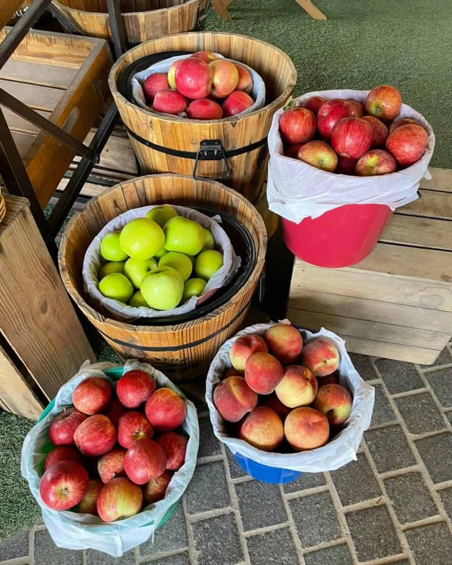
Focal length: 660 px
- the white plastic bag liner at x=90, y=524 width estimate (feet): 1
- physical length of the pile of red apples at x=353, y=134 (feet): 1
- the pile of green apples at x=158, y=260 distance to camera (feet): 4
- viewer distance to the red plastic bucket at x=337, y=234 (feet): 4
